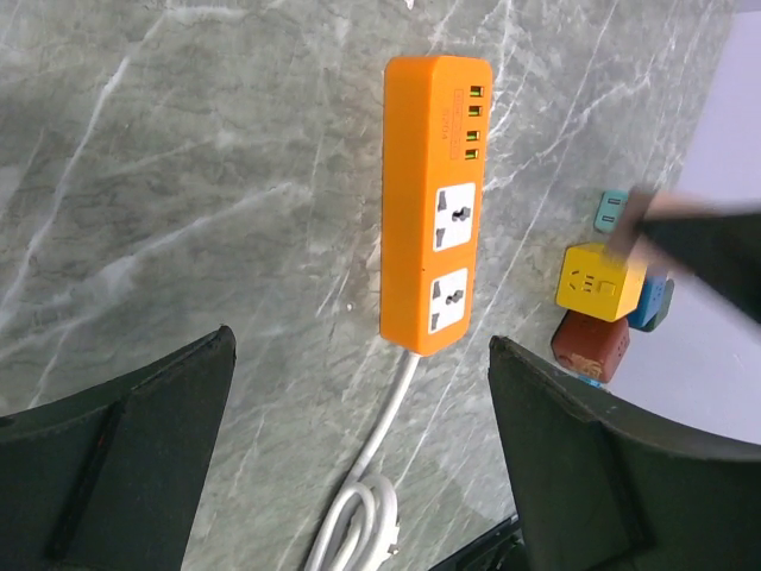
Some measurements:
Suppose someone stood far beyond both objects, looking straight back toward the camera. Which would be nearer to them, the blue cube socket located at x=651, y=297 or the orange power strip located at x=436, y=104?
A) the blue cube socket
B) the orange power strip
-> A
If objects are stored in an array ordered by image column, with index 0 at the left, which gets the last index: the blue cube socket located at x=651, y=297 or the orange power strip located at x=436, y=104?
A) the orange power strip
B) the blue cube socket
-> B
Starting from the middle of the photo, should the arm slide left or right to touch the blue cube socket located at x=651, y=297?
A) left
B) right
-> B
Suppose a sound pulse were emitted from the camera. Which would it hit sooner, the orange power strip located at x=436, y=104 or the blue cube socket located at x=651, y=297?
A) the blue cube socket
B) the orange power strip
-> B
